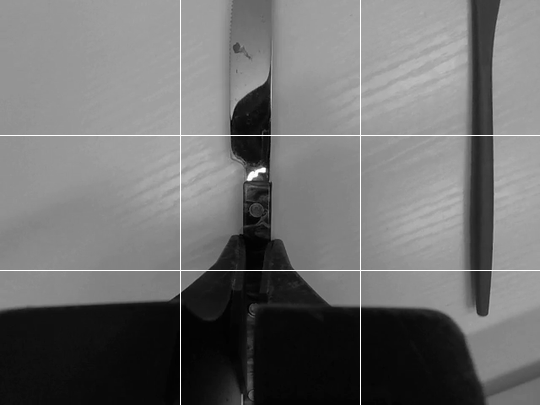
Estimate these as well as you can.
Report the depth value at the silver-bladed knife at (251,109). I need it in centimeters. Roughly 13.4 cm from the viewpoint.
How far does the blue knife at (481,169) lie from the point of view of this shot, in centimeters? Around 14.5 cm.
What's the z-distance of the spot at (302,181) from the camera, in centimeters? 14.9 cm.
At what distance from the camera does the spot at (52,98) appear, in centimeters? 14.4 cm from the camera.
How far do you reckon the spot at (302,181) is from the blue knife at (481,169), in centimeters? approx 7.9 cm
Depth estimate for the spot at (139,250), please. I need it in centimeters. The depth is 15.5 cm.
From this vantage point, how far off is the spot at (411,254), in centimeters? 15.4 cm, roughly.
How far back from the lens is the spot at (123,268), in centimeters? I'd say 15.7 cm.
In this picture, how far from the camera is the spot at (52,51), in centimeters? Approximately 14.0 cm.
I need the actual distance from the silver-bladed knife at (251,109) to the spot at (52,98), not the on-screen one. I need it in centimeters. It's about 8.9 cm.
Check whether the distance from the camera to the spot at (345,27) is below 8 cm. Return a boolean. False
